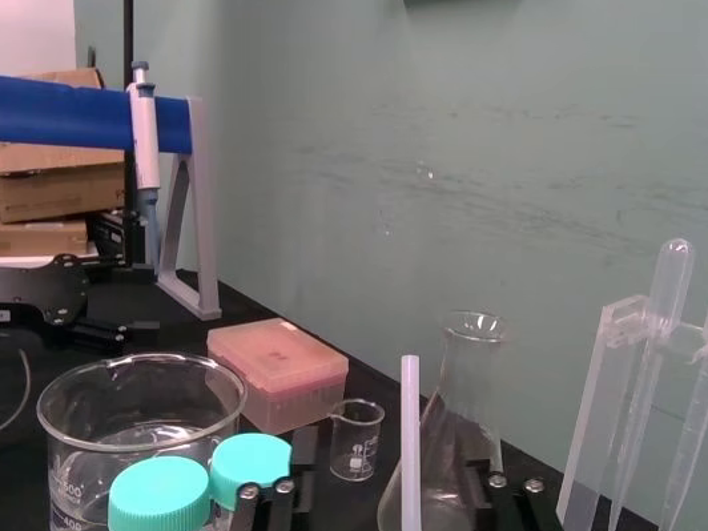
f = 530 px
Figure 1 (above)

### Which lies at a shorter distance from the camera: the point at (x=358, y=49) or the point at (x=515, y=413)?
The point at (x=515, y=413).

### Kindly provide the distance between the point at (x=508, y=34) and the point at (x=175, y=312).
Roughly 59.3 cm.

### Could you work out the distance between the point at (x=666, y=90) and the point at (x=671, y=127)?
Roughly 4.1 cm.

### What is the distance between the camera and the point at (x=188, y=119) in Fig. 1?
Roughly 65.9 cm.

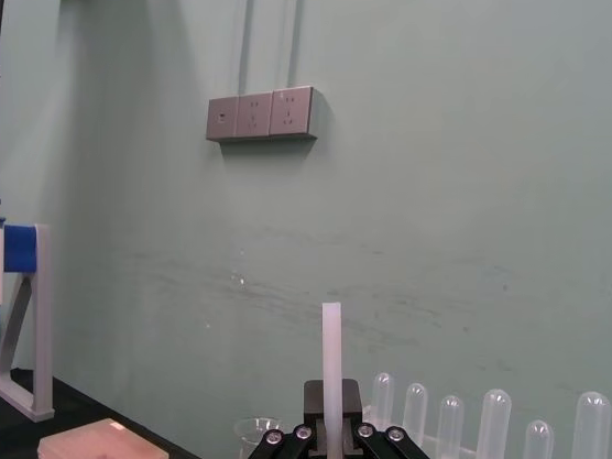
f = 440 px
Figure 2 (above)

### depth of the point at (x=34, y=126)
Roughly 150.0 cm.

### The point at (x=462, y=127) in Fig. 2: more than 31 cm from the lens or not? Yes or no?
Yes.

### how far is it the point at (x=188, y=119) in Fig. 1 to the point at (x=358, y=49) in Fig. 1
Roughly 42.2 cm.

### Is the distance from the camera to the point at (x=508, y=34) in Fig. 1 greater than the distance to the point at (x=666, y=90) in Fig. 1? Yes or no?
Yes.

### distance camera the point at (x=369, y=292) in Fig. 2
Roughly 73.4 cm.

